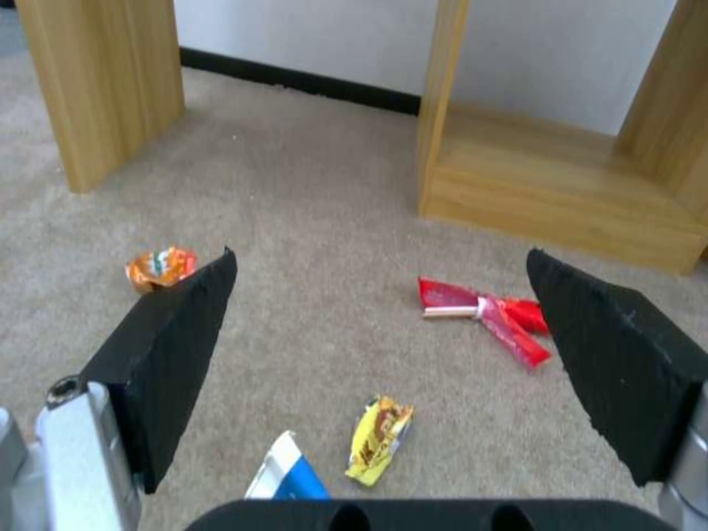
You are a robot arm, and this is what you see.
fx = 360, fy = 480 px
**depth of the point at (x=287, y=473)
Use mm. Just the number.**
329

**Please determine how far apart the surface at (x=620, y=422) and the point at (x=287, y=473) are. Use mm. Just the number.**
296

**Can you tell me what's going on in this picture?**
A gripper with two black fingers is held above a beige carpet scattered with a few wrapped sweets, with pale wooden furniture standing near a wall.

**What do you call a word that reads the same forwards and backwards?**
It is called a palindrome.

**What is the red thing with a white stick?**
It looks like a lollipop in a red wrapper.

**Where along the depth axis is the surface at (x=372, y=71), counting from the camera? Use mm. Just the number.**
1146

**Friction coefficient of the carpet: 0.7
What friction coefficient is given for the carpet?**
It is 0.7.

